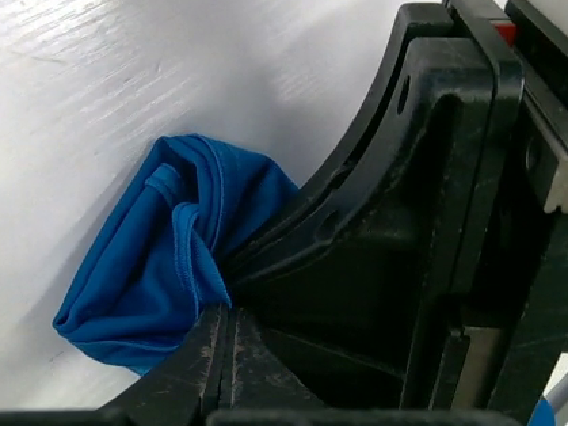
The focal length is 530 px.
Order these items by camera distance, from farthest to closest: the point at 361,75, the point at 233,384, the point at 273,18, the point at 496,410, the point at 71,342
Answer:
the point at 361,75, the point at 273,18, the point at 71,342, the point at 496,410, the point at 233,384

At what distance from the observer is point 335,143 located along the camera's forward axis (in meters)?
0.201

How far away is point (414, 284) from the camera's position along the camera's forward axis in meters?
0.118

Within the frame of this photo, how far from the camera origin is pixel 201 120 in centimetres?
17.1

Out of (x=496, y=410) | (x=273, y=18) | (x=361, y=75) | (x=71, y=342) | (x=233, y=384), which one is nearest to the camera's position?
(x=233, y=384)

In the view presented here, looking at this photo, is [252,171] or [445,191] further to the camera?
[252,171]

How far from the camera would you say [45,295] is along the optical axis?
0.154 meters

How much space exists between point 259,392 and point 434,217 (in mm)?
48

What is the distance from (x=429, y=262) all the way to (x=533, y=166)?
2.8 cm

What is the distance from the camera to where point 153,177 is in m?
0.159

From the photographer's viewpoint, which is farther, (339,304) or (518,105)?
(339,304)

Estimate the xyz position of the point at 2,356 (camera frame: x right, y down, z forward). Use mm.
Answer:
(-84, 43, 150)

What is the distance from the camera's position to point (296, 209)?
144 mm

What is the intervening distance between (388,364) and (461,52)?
0.259 feet

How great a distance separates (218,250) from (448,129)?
0.277ft

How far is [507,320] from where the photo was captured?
108 millimetres

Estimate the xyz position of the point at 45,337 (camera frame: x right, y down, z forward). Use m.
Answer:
(-0.073, 0.038, 0.156)

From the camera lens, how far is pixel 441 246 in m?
0.105

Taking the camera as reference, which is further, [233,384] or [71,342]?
[71,342]

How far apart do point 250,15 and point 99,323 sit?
0.107 m

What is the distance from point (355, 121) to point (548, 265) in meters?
0.063

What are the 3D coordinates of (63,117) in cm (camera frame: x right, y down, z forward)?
(-6.3, -2.7, 14.9)

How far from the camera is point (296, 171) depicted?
19.4 centimetres
